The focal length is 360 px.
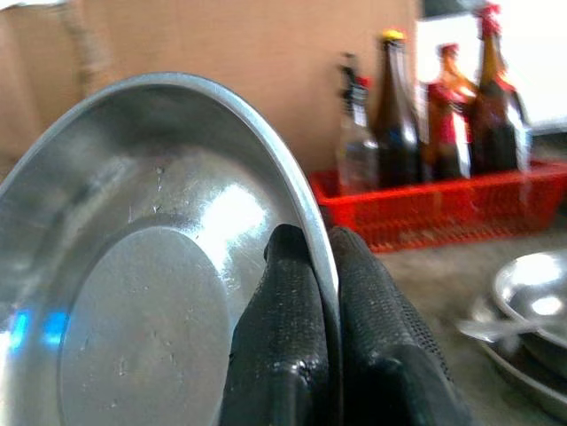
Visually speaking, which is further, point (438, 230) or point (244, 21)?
point (244, 21)

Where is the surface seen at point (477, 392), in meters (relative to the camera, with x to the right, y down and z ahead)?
(0.119, 0.113, 0.219)

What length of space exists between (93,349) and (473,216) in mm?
412

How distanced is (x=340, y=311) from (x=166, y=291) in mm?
90

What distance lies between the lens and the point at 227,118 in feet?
0.36

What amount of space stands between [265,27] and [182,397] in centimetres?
56.1

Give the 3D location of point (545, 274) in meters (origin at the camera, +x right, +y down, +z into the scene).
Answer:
(0.201, 0.051, 0.273)

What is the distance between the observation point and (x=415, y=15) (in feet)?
1.81

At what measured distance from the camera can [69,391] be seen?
153mm

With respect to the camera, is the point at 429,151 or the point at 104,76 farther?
the point at 104,76

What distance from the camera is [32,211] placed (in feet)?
0.53

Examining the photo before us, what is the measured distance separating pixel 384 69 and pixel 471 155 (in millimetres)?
154

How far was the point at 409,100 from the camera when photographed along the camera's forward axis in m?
0.46

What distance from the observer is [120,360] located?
14.2 centimetres

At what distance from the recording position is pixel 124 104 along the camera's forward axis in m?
0.13

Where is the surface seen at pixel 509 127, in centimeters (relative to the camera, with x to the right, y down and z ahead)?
(27.1, -9.6, 42.6)

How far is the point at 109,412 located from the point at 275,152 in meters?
0.12

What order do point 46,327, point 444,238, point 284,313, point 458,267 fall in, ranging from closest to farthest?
point 284,313
point 46,327
point 458,267
point 444,238

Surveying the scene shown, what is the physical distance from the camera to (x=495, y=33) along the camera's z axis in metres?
0.42

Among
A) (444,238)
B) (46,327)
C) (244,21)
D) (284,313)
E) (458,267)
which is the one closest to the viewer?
(284,313)

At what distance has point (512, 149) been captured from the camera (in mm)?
427

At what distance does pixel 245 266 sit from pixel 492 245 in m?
0.40

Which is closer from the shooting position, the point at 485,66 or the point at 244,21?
the point at 485,66
